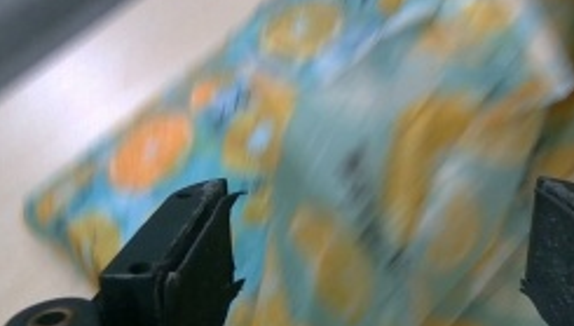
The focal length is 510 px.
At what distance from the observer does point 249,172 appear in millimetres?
251

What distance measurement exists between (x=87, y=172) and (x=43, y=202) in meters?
0.038

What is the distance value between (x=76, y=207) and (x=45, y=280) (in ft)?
0.240

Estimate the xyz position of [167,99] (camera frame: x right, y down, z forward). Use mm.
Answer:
(-69, -37, 307)

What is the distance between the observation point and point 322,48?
0.928ft

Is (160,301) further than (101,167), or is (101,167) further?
(101,167)

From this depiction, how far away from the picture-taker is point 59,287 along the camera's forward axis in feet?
1.042

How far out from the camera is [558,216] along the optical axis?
0.086 meters

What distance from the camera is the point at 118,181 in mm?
281

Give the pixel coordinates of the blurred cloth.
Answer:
(408,165)

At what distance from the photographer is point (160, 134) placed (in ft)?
0.953

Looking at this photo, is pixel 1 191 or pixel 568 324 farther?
pixel 1 191

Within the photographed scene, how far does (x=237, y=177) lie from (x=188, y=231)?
0.557ft

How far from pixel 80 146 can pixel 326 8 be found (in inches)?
8.09

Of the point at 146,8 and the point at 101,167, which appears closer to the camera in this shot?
the point at 101,167

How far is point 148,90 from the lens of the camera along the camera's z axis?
39.7 centimetres

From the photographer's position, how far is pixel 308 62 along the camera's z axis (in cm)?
28.0

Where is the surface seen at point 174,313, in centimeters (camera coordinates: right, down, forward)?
(-1.5, 2.1, 7.2)
